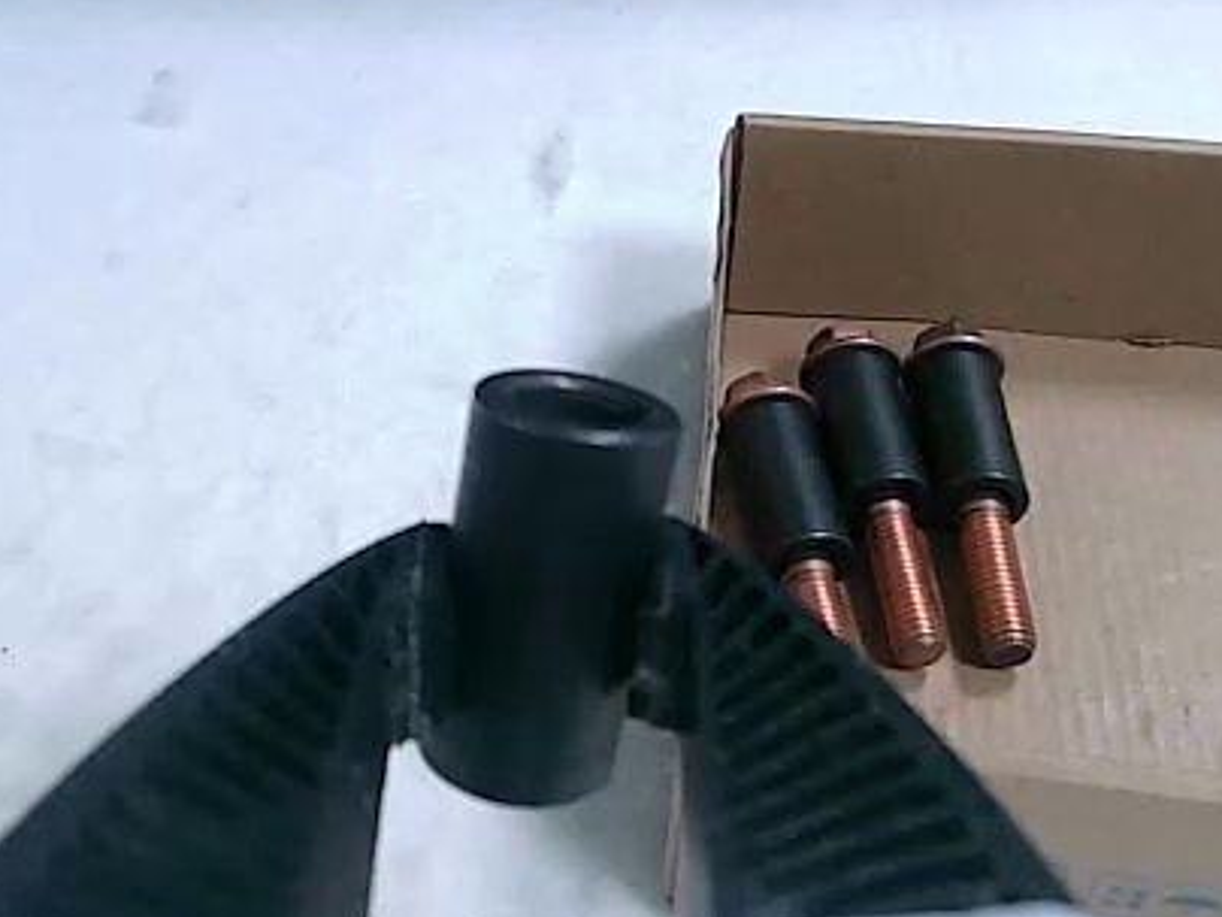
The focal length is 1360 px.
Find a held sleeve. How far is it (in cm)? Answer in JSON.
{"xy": [567, 461], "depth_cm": 12.4}
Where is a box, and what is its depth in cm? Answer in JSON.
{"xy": [1102, 219], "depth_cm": 27.8}
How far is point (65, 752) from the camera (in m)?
0.225
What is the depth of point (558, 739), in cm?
13.3
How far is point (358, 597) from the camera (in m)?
0.122
